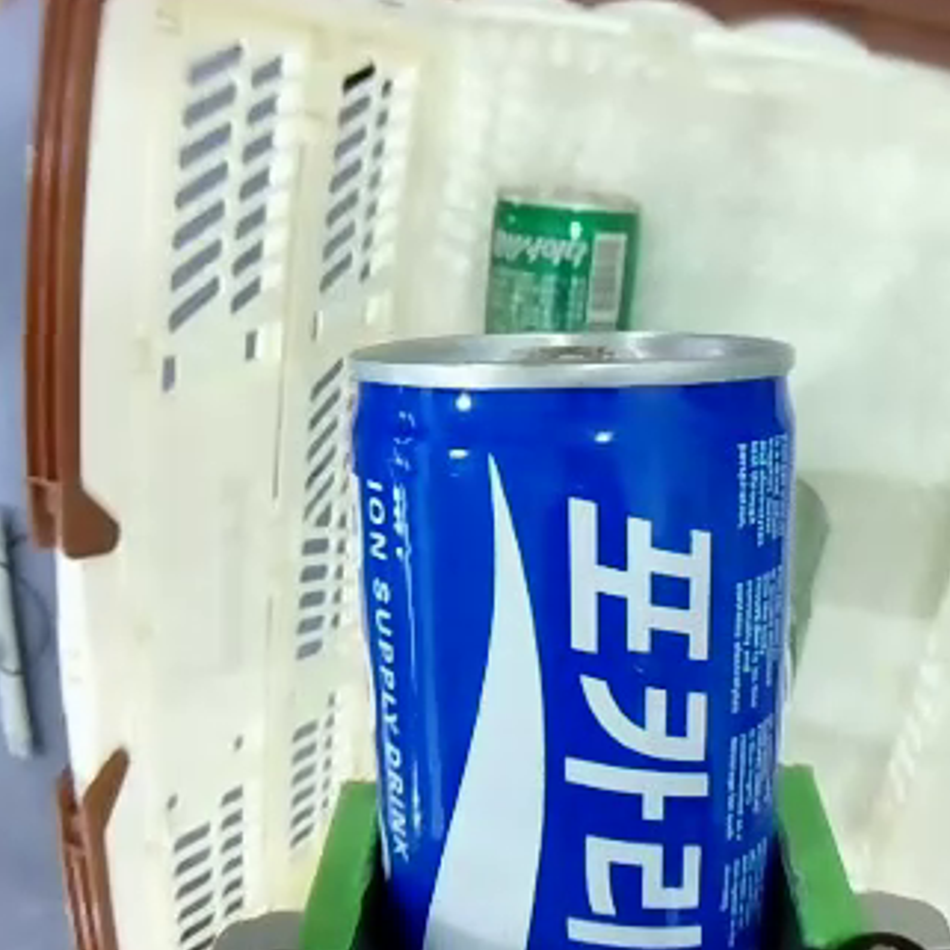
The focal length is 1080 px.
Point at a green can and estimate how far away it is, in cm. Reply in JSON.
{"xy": [560, 264], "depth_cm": 34.6}
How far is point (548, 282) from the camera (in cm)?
34.9
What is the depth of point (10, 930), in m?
2.146
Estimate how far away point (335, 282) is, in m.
0.362
